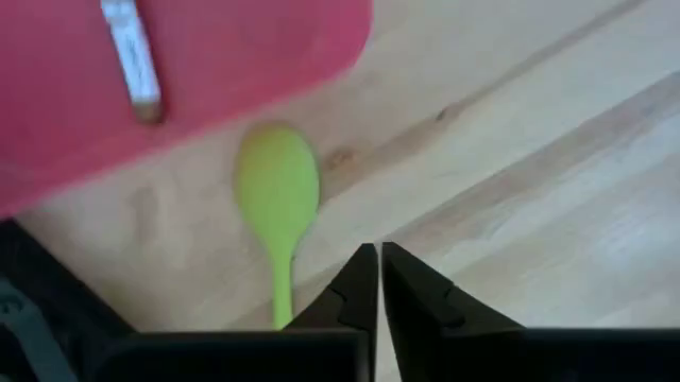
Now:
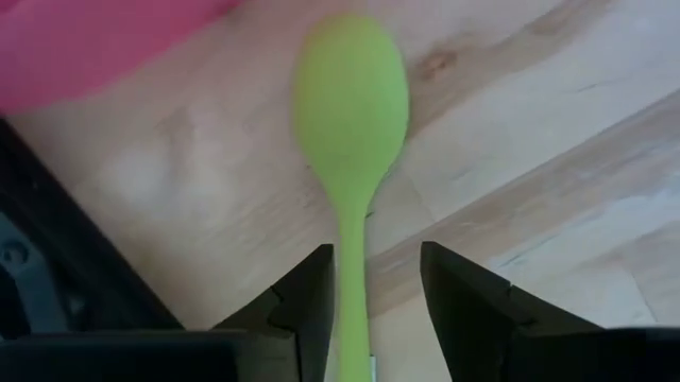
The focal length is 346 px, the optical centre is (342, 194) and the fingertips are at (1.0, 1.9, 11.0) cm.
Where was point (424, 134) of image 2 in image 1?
[332, 203]
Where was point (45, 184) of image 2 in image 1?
[26, 244]
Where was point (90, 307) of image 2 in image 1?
[79, 338]
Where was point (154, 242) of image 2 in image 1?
[122, 280]
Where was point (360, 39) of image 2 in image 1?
[284, 146]
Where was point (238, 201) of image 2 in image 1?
[195, 250]
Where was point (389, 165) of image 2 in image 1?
[307, 223]
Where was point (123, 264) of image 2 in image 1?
[101, 302]
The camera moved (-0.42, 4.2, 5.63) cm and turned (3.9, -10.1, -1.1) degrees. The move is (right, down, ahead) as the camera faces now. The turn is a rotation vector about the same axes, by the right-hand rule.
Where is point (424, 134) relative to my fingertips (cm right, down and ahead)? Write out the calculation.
Match in image 1: (332, 203)
Lens distortion: small
Corrected for the turn = (332, 203) rotated by (-3.9, 10.1, 1.1) degrees = (393, 227)
Disparity in y = 227 - 134 = 93 px
Pixels from centre = 227 - 194 = 33 px
Depth = (focal length * move down - pixels from centre * move ahead) / disparity = (346 * 4.2 - 33 * 5.63) / 93 = (1453.2 - 185.79) / 93 = 1267.41 / 93 = 13.6 cm
Right of the camera = (x - centre x) * depth / focal length = (424 - 342) * 13.6 / 346 = 3.2 cm
Down from the camera = (y - centre y) * depth / focal length = (134 - 194) * 13.6 / 346 = -2.4 cm
Offset = (right, down, depth) - fingertips = (3.2, -2.4, 13.6) - (1.0, 1.9, 11.0) = (2.2, -4.3, 2.6) cm
Would the fingertips close on that exact spot? no
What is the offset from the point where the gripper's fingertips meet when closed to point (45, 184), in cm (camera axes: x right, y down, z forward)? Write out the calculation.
Match in image 1: (26, 244)
Lens distortion: small
Corrected for the turn = (26, 244) rotated by (-3.9, 10.1, 1.1) degrees = (120, 256)
Disparity in x = 120 - 45 = 75 px
Pixels from centre = 120 - 342 = -222 px
Depth = (focal length * move right - pixels from centre * move ahead) / disparity = (346 * (-0.42) - (-222) * 5.63) / 75 = (-145.32 - (-1249.86)) / 75 = 1104.54 / 75 = 14.7 cm
Right of the camera ≈ -12.9 cm
Down from the camera ≈ -0.5 cm
Offset = (right, down, depth) - fingertips = (-12.9, -0.5, 14.7) - (1.0, 1.9, 11.0) = (-13.9, -2.4, 3.7) cm
Would the fingertips close on that exact spot? no
